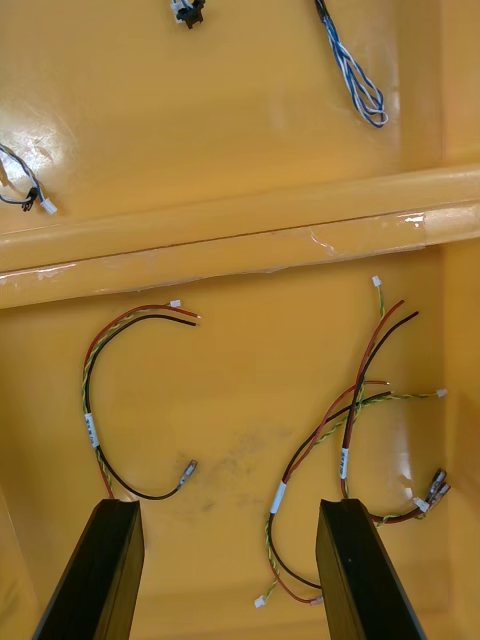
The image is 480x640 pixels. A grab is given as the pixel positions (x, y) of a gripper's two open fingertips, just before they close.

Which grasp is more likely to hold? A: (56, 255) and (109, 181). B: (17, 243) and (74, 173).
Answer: B

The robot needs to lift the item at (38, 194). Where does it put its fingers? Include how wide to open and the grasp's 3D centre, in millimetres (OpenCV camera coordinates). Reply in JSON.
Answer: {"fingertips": [[4, 160], [78, 245]], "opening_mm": 60, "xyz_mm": [-107, -65, 221]}

